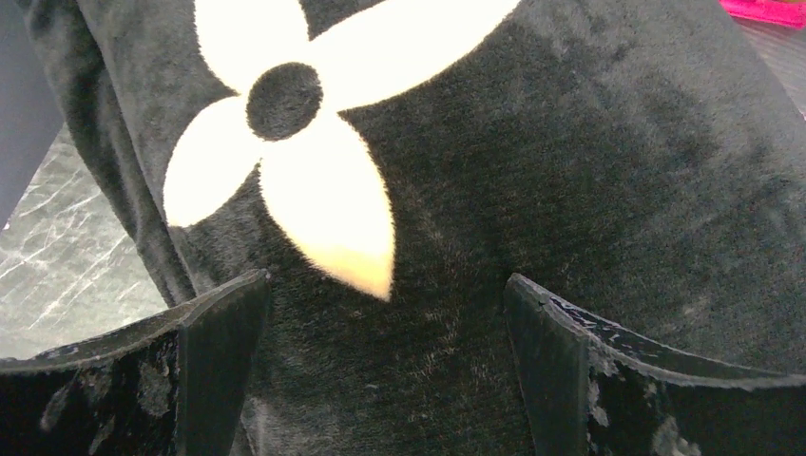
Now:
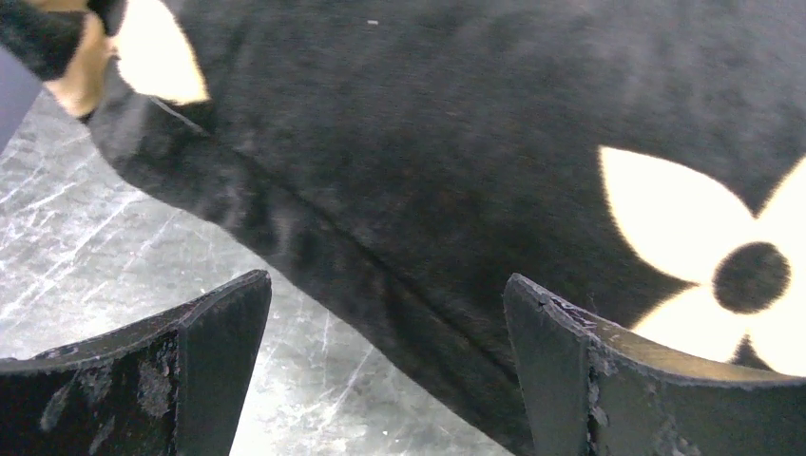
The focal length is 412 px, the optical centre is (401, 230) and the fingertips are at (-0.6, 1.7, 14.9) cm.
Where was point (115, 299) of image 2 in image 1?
[146, 299]
